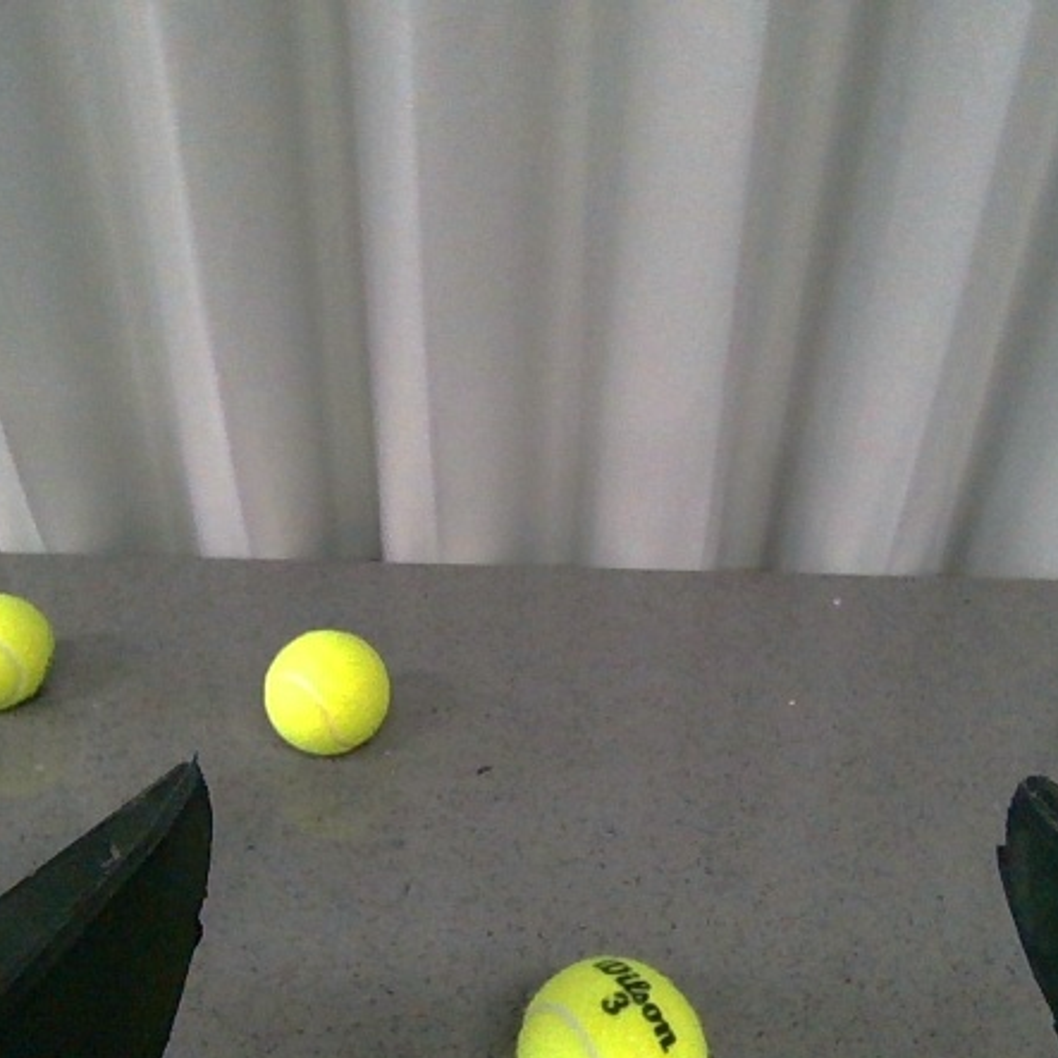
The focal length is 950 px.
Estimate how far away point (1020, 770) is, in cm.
52.9
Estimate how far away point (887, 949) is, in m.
0.421
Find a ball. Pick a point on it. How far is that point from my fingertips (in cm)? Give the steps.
Where the fingertips would meet: pixel (589, 798), depth ≈ 10.0 cm
Ball: pixel (612, 1040), depth ≈ 32.2 cm
Forward = object depth - fingertip depth = 32.2 - 10.0 = 22.2 cm
Right of the fingertips ≈ 2.5 cm
Down from the fingertips ≈ 13.2 cm
Distance = √(forward² + right² + down²) = √(22.2² + 2.5² + 13.2²) = 25.9 cm
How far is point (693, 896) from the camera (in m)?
0.445
